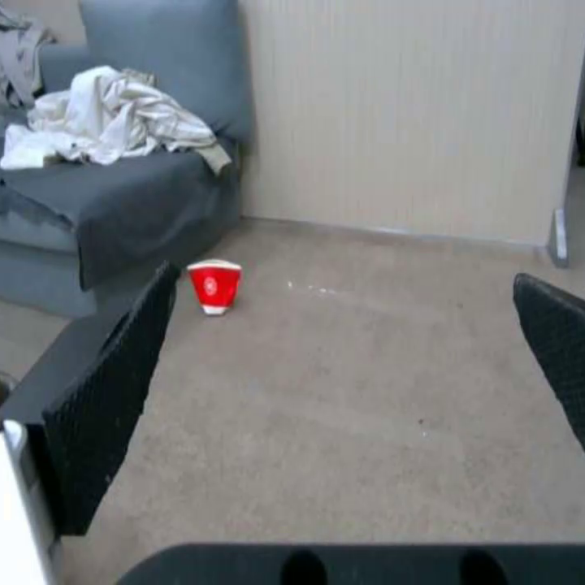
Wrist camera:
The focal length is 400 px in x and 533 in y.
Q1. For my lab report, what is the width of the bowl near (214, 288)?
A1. 5.2 in.

